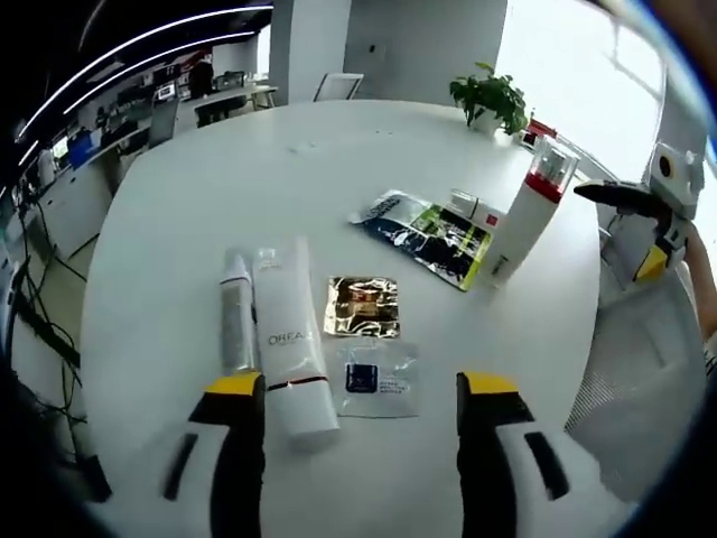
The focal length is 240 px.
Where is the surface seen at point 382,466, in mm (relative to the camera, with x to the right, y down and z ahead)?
(13, 136, 119)

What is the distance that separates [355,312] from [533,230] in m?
0.179

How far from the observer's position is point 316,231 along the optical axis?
0.267 meters

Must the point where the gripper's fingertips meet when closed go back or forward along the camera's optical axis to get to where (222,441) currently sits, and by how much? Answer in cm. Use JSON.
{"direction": "back", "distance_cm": 7.4}

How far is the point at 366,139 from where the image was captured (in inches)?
19.88

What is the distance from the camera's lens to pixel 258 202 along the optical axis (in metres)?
0.298

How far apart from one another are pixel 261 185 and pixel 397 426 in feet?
1.175

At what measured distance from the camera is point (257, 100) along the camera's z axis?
7.576ft

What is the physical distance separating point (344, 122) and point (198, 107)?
6.077 ft

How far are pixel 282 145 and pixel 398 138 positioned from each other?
0.289 m

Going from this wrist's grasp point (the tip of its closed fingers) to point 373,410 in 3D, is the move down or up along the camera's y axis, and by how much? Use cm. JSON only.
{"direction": "down", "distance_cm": 5.1}

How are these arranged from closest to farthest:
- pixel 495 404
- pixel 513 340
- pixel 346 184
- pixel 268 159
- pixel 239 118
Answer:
pixel 495 404 → pixel 513 340 → pixel 346 184 → pixel 268 159 → pixel 239 118

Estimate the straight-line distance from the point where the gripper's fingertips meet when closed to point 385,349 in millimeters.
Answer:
62

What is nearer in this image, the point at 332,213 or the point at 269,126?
the point at 332,213

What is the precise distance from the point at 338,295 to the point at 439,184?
11.31 inches

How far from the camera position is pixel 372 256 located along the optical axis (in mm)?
249

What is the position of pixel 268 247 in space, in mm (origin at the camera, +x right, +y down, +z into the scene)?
(-103, -23, 243)

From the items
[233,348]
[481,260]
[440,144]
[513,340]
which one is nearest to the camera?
[233,348]

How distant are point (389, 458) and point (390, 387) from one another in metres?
0.056

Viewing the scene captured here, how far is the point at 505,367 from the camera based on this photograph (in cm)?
17.4

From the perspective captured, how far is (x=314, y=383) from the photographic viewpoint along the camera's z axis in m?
0.132

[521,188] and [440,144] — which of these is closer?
[521,188]

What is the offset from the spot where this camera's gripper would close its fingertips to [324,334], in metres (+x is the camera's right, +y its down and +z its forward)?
(-0.029, 0.003, 0.060)

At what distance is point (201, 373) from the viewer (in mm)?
145

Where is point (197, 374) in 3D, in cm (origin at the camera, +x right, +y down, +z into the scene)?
(-13.5, 8.7, 14.4)

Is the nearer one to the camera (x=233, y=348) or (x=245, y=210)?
(x=233, y=348)

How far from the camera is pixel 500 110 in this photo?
68.2cm
